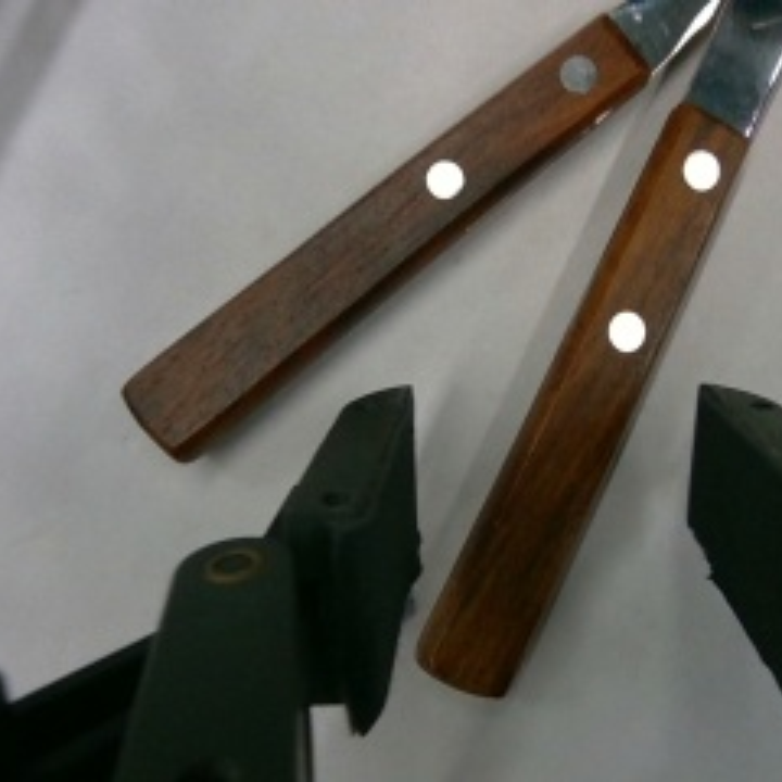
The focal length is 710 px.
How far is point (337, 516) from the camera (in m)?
0.069
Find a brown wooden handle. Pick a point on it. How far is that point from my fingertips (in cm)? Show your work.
Where the fingertips would meet: at (558, 438), depth ≈ 11.4 cm
Brown wooden handle: at (500, 591), depth ≈ 10.9 cm
Forward = object depth − fingertip depth = 10.9 − 11.4 = -0.5 cm
Right of the fingertips ≈ -0.9 cm
Down from the fingertips ≈ 2.3 cm
Total distance = √(forward² + right² + down²) = √((-0.5)² + (-0.9)² + 2.3²) = 2.5 cm
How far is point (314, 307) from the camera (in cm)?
11.0
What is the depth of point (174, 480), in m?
0.119
